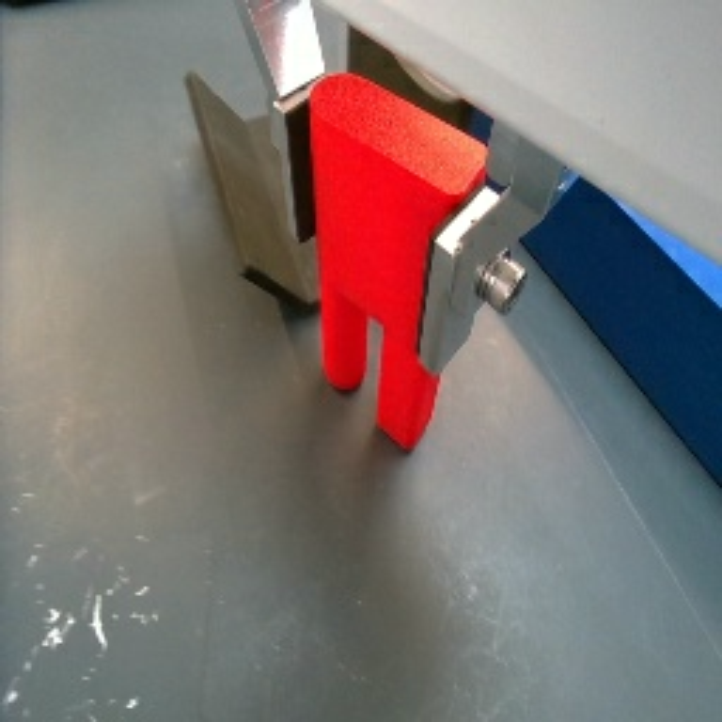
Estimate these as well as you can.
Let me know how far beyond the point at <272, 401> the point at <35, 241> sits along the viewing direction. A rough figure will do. 0.04 m.
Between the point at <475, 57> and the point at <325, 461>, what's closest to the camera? The point at <475, 57>.
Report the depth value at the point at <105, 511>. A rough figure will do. 0.18 m.
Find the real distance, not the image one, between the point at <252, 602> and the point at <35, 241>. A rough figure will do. 0.19 m.
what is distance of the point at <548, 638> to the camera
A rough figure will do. 0.16 m.
